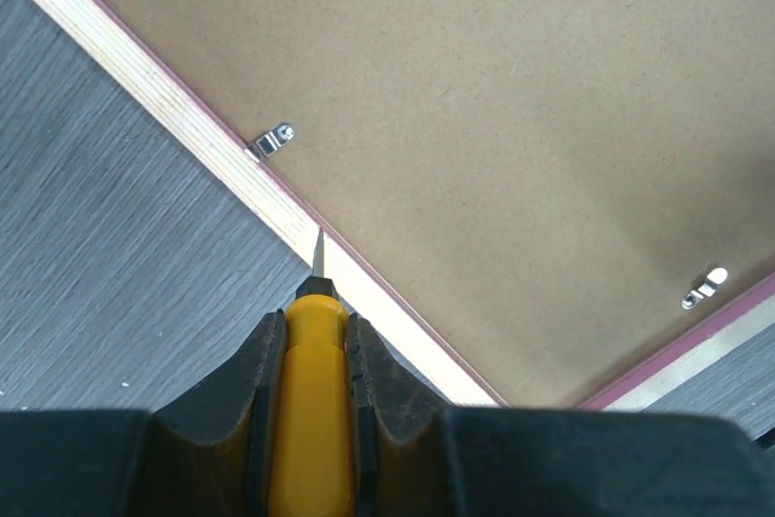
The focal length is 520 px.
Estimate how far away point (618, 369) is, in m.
0.270
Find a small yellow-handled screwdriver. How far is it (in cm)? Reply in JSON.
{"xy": [313, 448], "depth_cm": 8.6}
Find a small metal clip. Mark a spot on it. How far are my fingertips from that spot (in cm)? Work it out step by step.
Where the fingertips would meet: pixel (313, 324), depth ≈ 14.9 cm
Small metal clip: pixel (278, 137), depth ≈ 21.4 cm
Forward = object depth - fingertip depth = 21.4 - 14.9 = 6.5 cm
Right of the fingertips ≈ -1.5 cm
Down from the fingertips ≈ -6.9 cm
Total distance = sqrt(forward^2 + right^2 + down^2) = sqrt(6.5^2 + (-1.5)^2 + (-6.9)^2) = 9.6 cm
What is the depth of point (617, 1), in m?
0.197
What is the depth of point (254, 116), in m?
0.211
